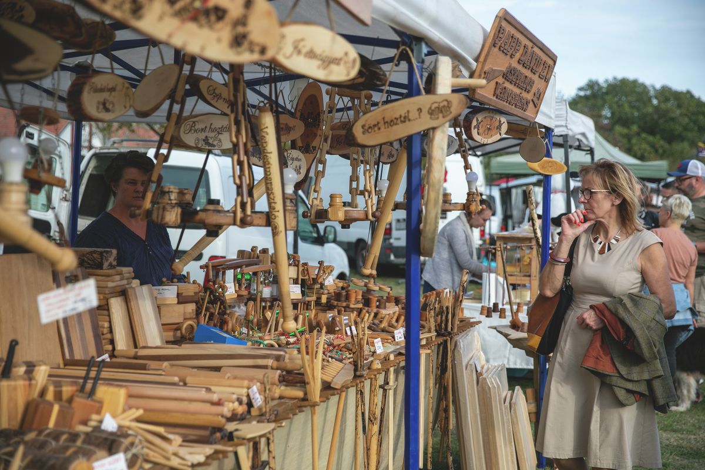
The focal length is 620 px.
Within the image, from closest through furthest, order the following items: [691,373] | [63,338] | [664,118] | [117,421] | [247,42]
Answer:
[247,42], [117,421], [63,338], [691,373], [664,118]

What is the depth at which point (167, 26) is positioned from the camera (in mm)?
1263

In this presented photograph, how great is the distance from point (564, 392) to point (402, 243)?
31.3 feet

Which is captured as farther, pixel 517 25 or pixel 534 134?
pixel 534 134

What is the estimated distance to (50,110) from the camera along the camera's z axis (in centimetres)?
189

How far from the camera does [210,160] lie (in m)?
6.33

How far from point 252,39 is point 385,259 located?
11326 mm

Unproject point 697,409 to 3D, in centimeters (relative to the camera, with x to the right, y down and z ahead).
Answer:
(317, 160, 565)

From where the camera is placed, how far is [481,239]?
43.9 feet

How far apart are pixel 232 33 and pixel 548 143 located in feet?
11.1

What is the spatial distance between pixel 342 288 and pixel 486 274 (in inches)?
115

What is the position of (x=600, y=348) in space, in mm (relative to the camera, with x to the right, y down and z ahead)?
(1129, 514, 2801)

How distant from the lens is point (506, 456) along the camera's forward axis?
327 cm

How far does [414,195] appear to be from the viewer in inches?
97.7

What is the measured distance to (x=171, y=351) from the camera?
2354mm

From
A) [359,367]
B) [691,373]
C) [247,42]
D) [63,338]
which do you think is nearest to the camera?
[247,42]

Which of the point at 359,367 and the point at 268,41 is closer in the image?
the point at 268,41

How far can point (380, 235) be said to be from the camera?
2854mm

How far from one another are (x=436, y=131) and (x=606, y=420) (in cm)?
164

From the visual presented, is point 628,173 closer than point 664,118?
Yes

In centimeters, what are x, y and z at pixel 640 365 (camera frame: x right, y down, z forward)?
(129, 58, 276)

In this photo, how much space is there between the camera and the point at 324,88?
4.30 metres

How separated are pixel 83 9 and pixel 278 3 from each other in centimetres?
89
